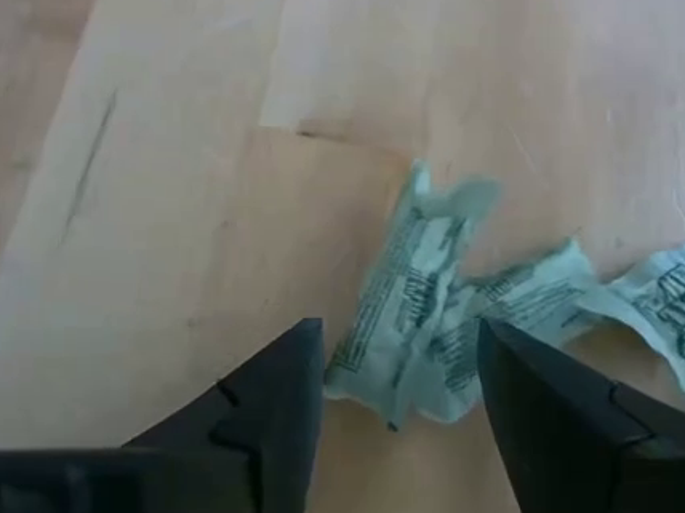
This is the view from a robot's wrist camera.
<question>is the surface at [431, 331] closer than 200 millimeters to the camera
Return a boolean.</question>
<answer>True</answer>
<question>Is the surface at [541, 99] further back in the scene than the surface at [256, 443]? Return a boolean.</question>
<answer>True</answer>
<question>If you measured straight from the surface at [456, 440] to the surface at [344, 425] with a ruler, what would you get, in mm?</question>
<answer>25 millimeters</answer>
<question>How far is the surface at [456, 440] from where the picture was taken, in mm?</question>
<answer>112 millimeters</answer>
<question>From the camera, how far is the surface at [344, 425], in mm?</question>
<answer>110 millimeters</answer>
